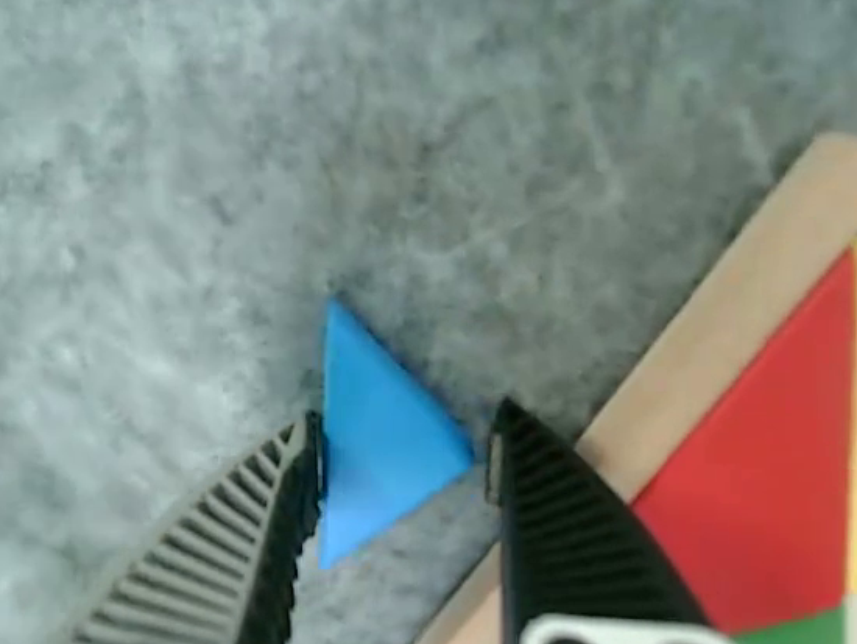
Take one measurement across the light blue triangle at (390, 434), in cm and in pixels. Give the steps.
True span ≈ 2.3 cm
Edge pixels: (324, 433), (467, 436)
Span in the image = sqrt((467 - 324)^2 + (436 - 433)^2) = 143 px
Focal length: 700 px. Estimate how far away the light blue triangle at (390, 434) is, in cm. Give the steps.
Depth = focal length * true span / span in the image = 700 * 2.3 / 143 = 11.3 cm
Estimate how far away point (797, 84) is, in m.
0.102
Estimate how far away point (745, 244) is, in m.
0.109
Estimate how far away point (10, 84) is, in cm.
9.7
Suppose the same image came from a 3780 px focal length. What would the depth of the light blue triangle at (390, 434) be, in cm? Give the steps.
Depth = focal length * true span / span in the image = 3780 * 2.3 / 143 = 60.8 cm
